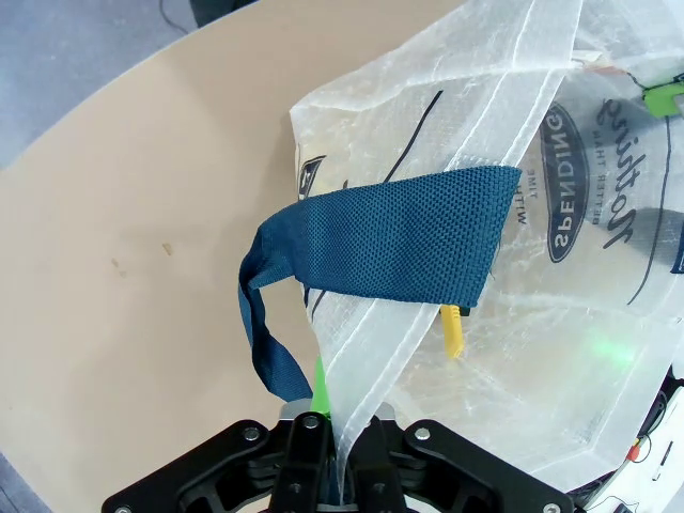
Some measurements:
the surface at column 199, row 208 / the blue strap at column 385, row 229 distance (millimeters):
317
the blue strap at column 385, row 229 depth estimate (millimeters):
96
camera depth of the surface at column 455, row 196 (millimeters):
83
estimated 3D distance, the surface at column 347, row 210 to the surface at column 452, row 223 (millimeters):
32
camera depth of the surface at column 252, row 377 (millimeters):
391
